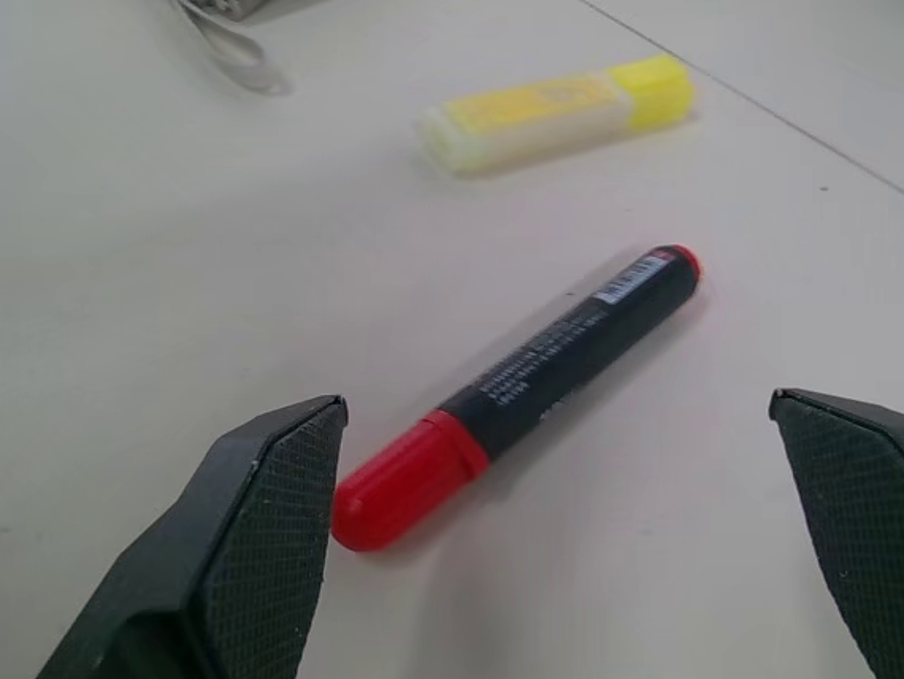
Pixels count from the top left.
> Depth to the yellow highlighter at x=487, y=130, please. Tell me briefly.
0.215 metres.
> What's the minimum gripper opening that fits around the yellow highlighter at x=487, y=130? Tell me briefly.
Around 0.025 metres, I'd say.
